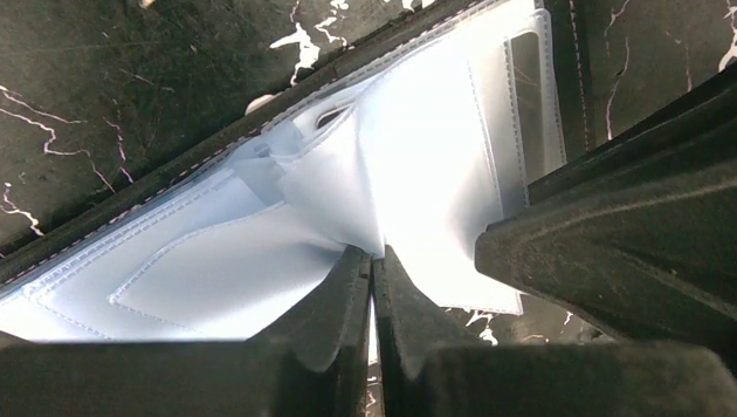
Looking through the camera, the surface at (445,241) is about 0.148 m away.
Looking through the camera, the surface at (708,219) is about 0.094 m away.
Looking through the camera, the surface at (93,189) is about 0.109 m away.
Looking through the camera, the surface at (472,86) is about 0.118 m away.
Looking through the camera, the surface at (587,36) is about 0.127 m away.
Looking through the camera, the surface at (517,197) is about 0.146 m away.
